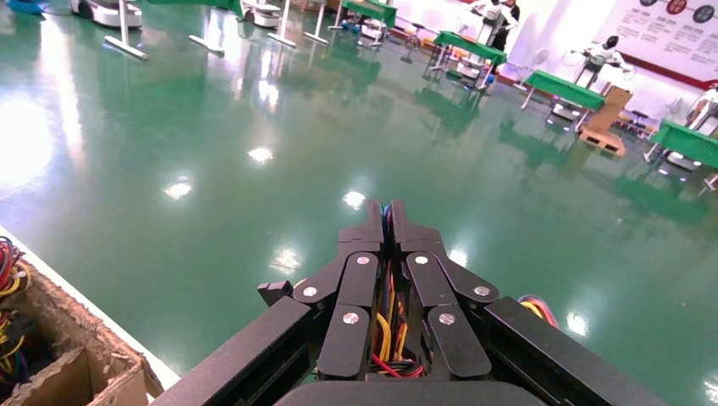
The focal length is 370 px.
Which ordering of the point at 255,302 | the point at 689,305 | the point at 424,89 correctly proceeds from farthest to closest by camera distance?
the point at 424,89
the point at 689,305
the point at 255,302

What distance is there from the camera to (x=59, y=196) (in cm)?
174.2

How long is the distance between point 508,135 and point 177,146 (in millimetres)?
3660

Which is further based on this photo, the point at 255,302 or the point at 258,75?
the point at 258,75

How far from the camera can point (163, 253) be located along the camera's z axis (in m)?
1.645

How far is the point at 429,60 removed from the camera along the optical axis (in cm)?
657.6

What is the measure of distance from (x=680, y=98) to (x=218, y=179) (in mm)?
8385

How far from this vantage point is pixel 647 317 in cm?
228.9

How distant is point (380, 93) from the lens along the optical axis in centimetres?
437.7

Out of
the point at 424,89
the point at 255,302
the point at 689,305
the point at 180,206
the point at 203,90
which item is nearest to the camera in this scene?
the point at 255,302

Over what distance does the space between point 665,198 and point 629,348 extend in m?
2.918

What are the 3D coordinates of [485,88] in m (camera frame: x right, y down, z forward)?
(2.054, -1.976, 6.116)

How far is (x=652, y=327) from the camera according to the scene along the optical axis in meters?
2.221

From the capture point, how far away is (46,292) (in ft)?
1.173

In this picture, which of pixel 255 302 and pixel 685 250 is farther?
pixel 685 250

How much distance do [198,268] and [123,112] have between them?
1560mm

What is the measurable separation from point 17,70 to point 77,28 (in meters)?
1.269

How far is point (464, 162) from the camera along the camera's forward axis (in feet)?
11.394

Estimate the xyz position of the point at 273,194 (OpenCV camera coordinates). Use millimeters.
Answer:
(-535, -79, 2226)

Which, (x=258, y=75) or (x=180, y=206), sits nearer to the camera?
(x=180, y=206)

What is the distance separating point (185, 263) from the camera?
64.40 inches

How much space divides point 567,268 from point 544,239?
289 millimetres

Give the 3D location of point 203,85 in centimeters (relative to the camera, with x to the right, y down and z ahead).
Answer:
(-139.8, -108.1, 324.6)
